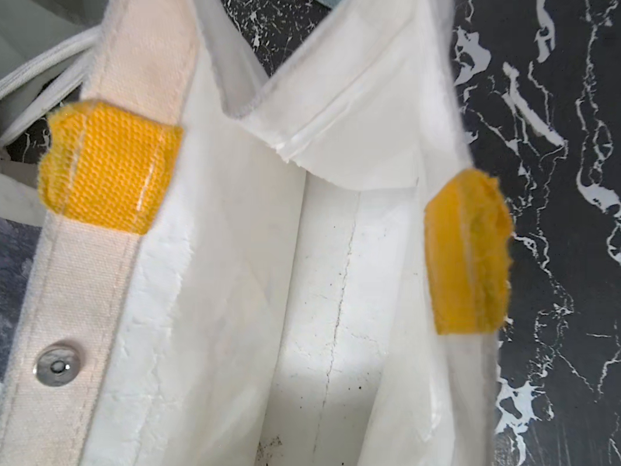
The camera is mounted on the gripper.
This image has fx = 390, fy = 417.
Estimate how far pixel (611, 351) lies from pixel (350, 225) in the physical scene. Roughly is fine.
Best guess: 211mm.

Guess how far pixel (611, 351) is from the lens. Roughly is fine.
I'd estimate 266mm.

As seen in the photo, which lies farther from the camera: pixel (93, 352) or pixel (355, 216)?
The more distant is pixel (355, 216).

Please tell me whether pixel (121, 347) or pixel (350, 225) is farther from the camera.
Pixel (350, 225) is further.

How far does pixel (291, 362) lie from the point of view of this shot? Roughly is fine.
About 317mm from the camera.

how about pixel (8, 445), is it farther than 67mm from the camera
Reply YES or NO.
YES.

